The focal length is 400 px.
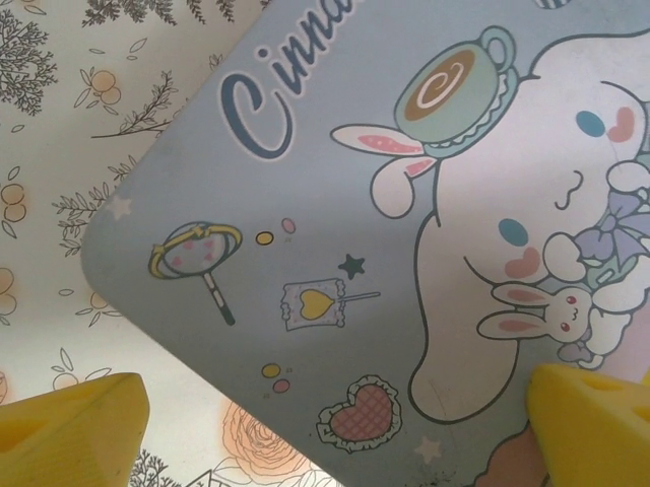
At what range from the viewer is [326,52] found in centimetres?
9.6

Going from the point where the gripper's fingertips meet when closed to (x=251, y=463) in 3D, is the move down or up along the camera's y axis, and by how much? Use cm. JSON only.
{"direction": "down", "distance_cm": 5.5}

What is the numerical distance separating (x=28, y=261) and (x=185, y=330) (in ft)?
0.377

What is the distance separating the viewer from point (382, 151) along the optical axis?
9.7 cm

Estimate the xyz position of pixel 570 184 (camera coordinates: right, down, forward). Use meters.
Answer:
(0.059, -0.015, 0.096)

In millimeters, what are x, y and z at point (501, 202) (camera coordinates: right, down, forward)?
(42, -10, 96)

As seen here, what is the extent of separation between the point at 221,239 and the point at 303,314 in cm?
2.7

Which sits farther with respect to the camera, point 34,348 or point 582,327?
point 34,348

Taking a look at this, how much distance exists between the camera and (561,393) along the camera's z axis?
0.265 ft

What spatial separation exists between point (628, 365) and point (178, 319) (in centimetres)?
10.9

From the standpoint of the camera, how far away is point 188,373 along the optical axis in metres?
0.163

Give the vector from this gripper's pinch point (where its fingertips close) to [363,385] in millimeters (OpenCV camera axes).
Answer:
(7, 0, 1)

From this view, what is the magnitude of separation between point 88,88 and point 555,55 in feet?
0.587

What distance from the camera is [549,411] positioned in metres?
0.085

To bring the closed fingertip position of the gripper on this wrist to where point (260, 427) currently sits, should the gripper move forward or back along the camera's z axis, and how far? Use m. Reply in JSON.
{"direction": "forward", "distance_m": 0.068}

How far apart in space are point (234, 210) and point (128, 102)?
0.113m

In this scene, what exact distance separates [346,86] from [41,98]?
15.1cm

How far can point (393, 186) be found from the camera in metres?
0.097

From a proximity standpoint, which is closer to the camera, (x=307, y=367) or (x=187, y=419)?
(x=307, y=367)

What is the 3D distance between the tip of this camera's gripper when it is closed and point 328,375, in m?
0.003

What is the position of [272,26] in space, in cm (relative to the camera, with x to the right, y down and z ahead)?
(-1.4, -5.3, 9.6)

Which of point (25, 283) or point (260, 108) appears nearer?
point (260, 108)

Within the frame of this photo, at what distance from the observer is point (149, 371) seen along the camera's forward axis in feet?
0.532

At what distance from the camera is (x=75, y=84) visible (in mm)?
171

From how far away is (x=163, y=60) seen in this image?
0.570ft
